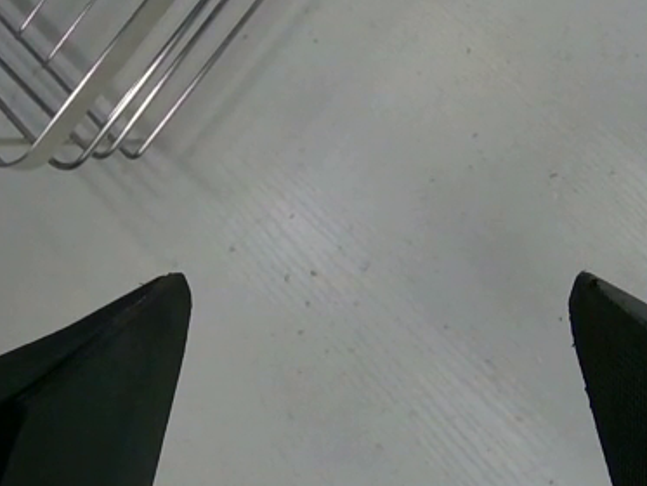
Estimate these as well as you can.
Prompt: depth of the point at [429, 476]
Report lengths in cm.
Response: 34.3 cm

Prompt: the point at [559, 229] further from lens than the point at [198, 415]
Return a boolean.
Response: false

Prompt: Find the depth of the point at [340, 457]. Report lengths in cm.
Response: 36.0 cm

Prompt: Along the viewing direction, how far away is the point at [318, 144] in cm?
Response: 36.7 cm

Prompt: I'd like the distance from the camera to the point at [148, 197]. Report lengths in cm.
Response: 40.5 cm

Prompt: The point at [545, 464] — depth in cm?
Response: 32.3 cm

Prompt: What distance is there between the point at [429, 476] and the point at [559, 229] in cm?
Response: 13.7 cm

